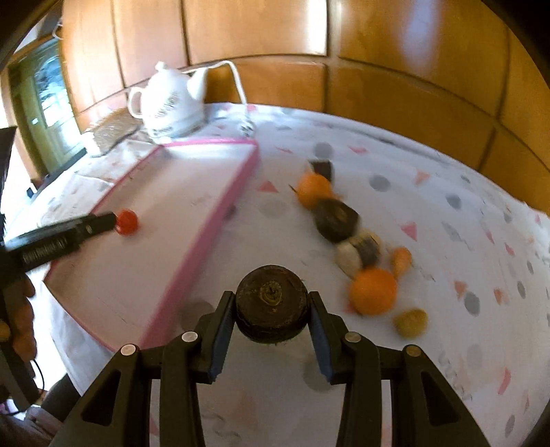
- the dark round fruit @ (x=272, y=301) span across: 3.8 centimetres
- shallower of the red tomato @ (x=127, y=219) and the white kettle @ (x=172, y=106): the red tomato
- camera depth of the dark round fruit @ (x=272, y=301): 10.4 centimetres
